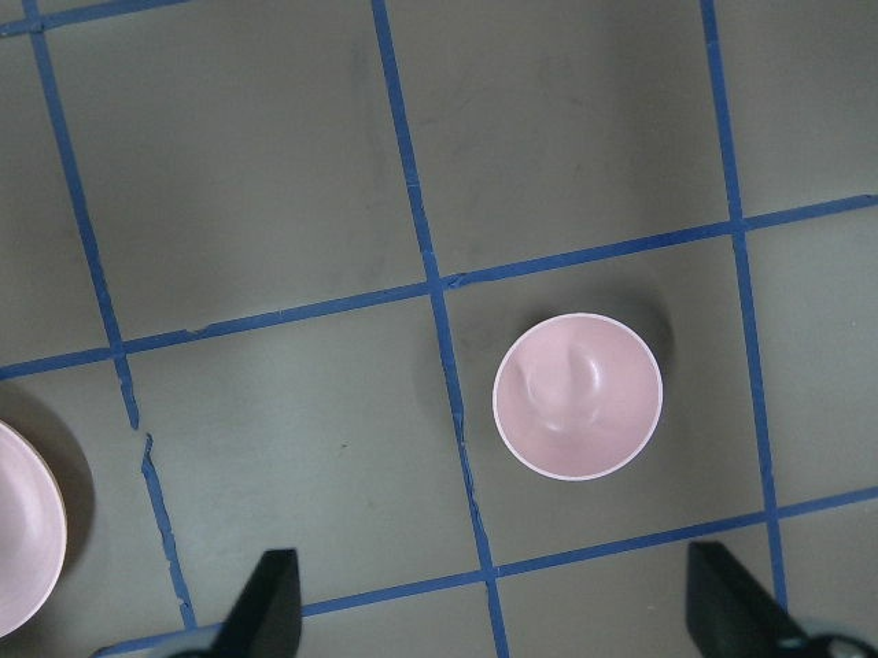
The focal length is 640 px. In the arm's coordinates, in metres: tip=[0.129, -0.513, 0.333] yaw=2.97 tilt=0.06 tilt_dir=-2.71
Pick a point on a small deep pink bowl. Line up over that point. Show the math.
Small deep pink bowl: pixel (576, 395)
Going straight down, the gripper lands at: (441, 375)
Error right in the image ≈ 0.105 m
Error up in the image ≈ -0.017 m
Image right, in the arm's axes = (cos(yaw), sin(yaw)) = (cos(2.97), sin(2.97)) = (-0.985, 0.171)
Image up, in the arm's axes = (-sin(yaw), cos(yaw)) = (-0.171, -0.985)
Move = error right × image right + error up × image up = 0.105 × (-0.985, 0.171) + (-0.017) × (-0.171, -0.985) = (-0.101, 0.035) m
Target = tip + move = (0.129, -0.513) + (-0.101, 0.035) = (0.028, -0.478) m
Distance to move = √((-0.101)² + 0.035²) = 0.107 m
Lined up before the move (within 0.02 m)? 0.107 ≥ 0.02, so no
